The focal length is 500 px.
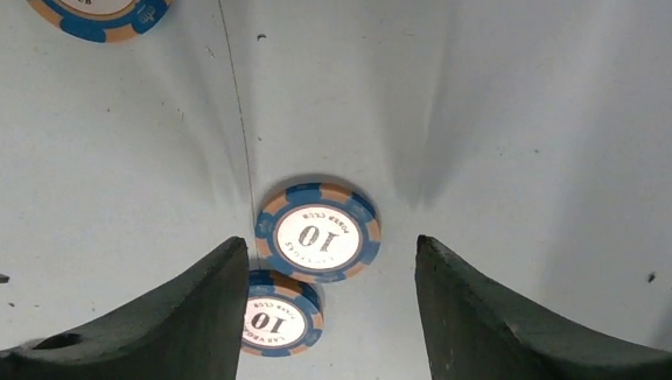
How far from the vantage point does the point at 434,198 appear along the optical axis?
15.3 cm

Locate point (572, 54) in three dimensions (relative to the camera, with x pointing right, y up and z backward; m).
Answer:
(0.059, 0.034, -0.126)

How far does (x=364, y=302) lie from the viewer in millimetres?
182

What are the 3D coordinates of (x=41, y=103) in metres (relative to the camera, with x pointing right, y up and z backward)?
(-0.081, 0.024, -0.137)

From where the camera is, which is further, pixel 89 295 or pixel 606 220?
pixel 89 295

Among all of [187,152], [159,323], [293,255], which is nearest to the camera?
[159,323]

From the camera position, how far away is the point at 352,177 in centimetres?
14.9

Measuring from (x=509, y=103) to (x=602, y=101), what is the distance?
0.081 ft

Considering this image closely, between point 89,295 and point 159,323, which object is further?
point 89,295

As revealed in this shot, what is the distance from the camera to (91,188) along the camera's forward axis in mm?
154

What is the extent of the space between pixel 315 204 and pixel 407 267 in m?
0.04

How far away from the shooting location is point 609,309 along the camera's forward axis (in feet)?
0.59

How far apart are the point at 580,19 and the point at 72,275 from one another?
0.583 ft

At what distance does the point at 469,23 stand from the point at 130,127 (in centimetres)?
9.6

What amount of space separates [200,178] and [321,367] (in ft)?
0.33

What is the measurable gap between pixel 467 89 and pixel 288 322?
0.10 m

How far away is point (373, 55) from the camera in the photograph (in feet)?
0.42

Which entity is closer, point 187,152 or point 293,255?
point 187,152

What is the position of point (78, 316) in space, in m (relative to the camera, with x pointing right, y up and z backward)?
(-0.098, -0.048, -0.190)

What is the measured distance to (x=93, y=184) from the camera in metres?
0.15

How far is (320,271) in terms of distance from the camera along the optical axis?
17.2 centimetres

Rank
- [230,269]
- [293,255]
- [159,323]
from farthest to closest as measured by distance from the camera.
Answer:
[293,255] > [230,269] > [159,323]

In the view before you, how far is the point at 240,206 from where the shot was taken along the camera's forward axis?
0.516 feet
